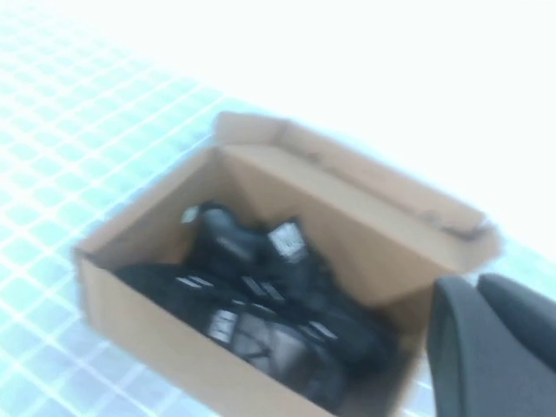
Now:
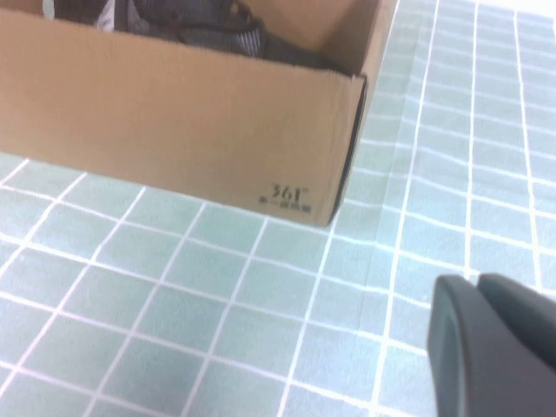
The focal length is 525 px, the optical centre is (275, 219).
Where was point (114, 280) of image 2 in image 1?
out of view
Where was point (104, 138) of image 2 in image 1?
[217, 397]
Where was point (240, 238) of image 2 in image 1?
out of view
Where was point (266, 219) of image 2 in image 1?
out of view
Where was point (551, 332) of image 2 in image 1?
on the gripper
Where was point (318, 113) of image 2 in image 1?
out of view
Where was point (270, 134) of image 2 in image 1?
out of view
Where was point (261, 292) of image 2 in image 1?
out of view
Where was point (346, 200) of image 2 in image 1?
out of view
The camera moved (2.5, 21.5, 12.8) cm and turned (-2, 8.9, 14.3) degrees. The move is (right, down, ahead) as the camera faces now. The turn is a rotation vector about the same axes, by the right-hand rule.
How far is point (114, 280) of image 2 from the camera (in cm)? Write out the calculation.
Match in image 1: out of view, so can't triangulate
Depth ≈ 33.8 cm
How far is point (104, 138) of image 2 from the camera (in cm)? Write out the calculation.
Match in image 1: (217, 397)
Lens distortion: small
Corrected for the turn = (217, 397) rotated by (2, -8.9, -14.3) degrees = (179, 400)
Shift in y = 400 − 138 = 262 px
Pixels from centre = 400 − 219 = 181 px
Depth = (focal length × move down − pixels from centre × move ahead) / shift = (525 × 21.5 − 181 × 12.8) / 262 = (11287.5 − 2316.8) / 262 = 8970.7 / 262 = 34.2 cm
